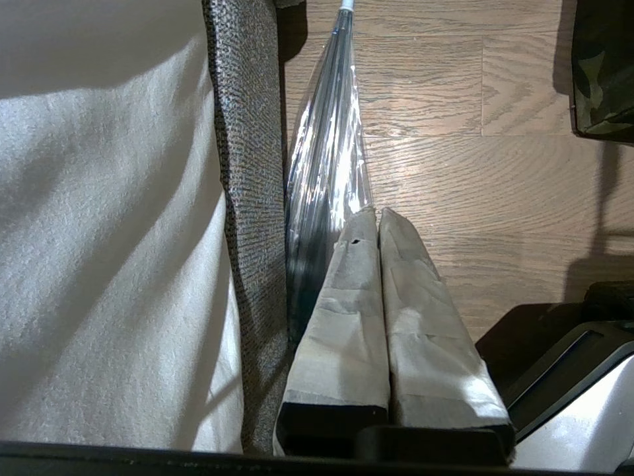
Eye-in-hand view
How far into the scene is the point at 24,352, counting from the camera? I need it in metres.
0.129 metres.
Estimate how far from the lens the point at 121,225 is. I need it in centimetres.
16.8 centimetres.
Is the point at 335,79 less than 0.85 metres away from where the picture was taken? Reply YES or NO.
YES.
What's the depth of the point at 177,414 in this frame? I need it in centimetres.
20.6 centimetres.
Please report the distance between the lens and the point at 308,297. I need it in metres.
0.557 metres.
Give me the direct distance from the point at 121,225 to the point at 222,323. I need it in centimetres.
10.7 centimetres.
